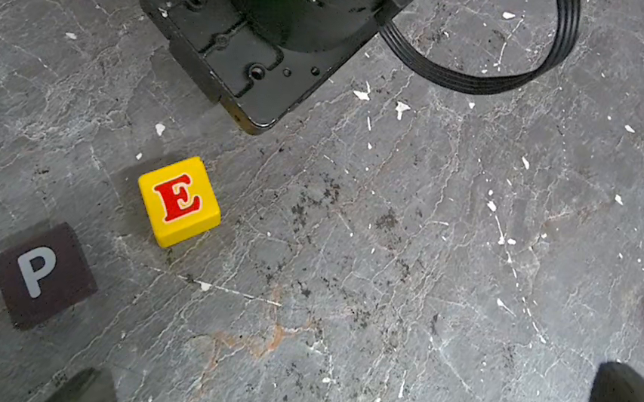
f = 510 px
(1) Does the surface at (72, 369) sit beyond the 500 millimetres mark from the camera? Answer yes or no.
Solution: no
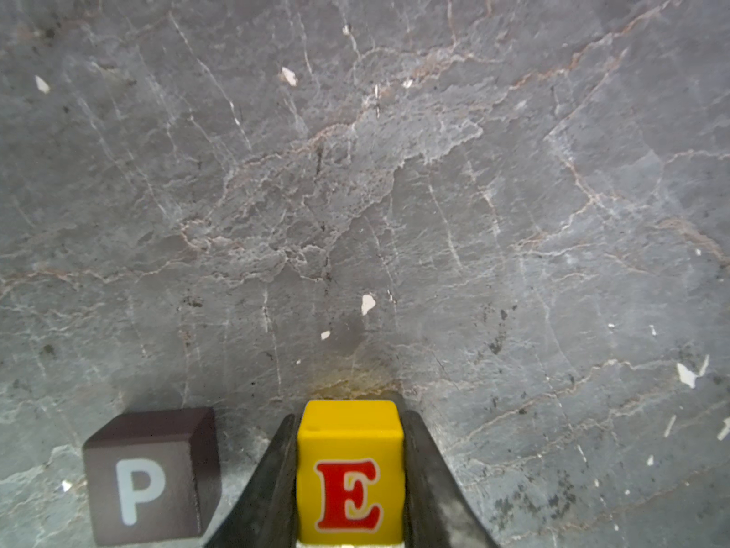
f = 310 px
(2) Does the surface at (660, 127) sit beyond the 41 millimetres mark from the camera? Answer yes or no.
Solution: yes
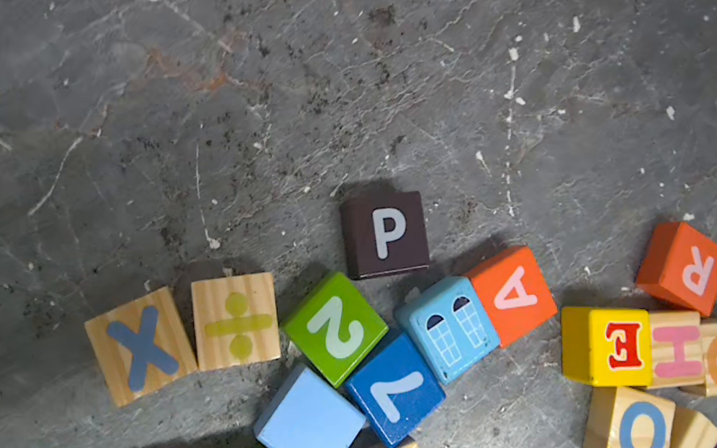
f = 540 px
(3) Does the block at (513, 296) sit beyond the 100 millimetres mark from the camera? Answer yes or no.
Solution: yes
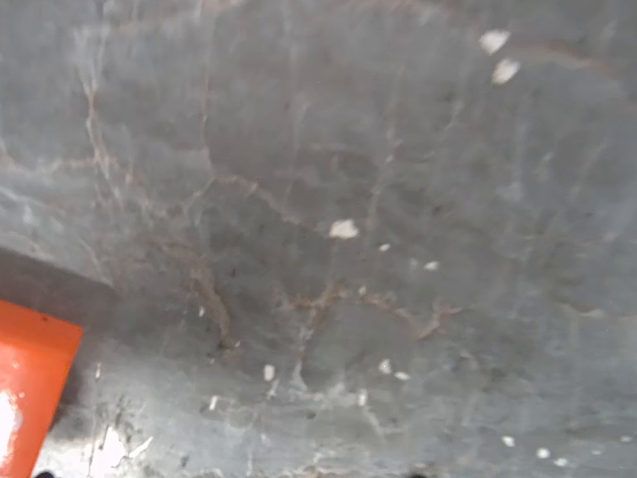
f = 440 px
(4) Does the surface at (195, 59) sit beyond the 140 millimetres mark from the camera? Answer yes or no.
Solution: no
